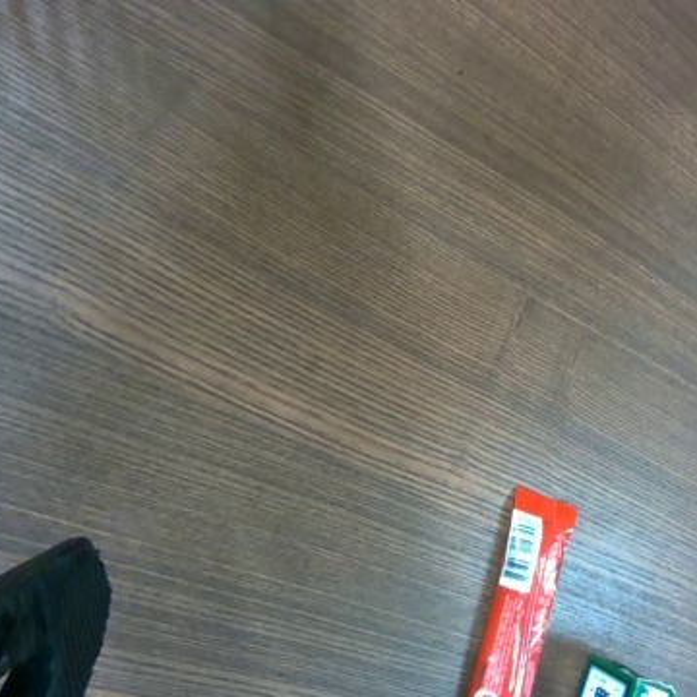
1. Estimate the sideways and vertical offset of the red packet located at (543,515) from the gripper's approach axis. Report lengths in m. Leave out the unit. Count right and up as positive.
[0.055, -0.120]
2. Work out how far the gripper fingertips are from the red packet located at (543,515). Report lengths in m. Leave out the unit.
0.201
